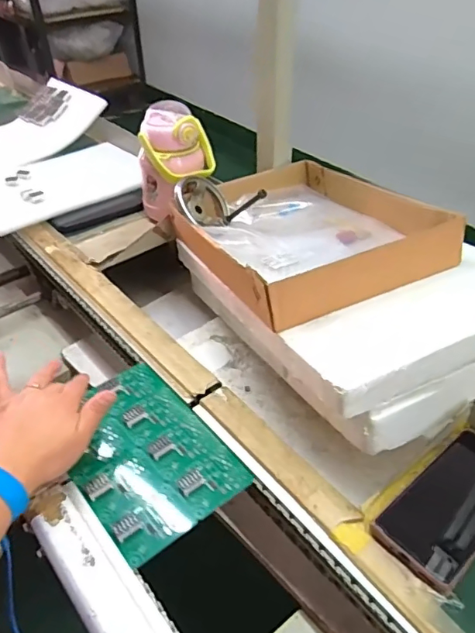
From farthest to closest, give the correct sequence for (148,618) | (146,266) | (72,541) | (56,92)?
(56,92) > (146,266) > (72,541) > (148,618)

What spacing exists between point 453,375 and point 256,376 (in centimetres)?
26.0

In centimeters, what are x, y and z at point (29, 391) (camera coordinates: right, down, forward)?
(-20.1, 7.3, 48.2)

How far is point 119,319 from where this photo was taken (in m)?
0.650

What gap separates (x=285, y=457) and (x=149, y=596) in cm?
17.4

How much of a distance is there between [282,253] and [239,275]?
109 mm

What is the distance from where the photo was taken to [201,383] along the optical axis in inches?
22.10

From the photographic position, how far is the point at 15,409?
0.463 meters

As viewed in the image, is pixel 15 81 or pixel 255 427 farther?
pixel 15 81

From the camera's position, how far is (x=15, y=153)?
3.409 ft

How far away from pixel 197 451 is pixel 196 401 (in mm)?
63

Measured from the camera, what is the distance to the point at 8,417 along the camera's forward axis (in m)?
0.457

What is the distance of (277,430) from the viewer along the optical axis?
58.5 cm

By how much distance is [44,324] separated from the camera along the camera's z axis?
0.836 metres

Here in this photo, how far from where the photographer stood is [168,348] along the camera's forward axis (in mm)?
605

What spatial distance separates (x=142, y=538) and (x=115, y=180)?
103.6cm

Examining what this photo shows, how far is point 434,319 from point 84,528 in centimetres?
38.7

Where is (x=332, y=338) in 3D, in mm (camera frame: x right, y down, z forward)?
(93, 23, 493)

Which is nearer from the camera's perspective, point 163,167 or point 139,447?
point 139,447

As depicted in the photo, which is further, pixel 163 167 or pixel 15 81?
pixel 15 81

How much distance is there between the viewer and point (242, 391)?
0.635 meters

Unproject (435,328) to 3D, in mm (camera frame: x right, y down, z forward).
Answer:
(194, 12, 490)

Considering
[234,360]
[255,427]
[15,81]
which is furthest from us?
[15,81]
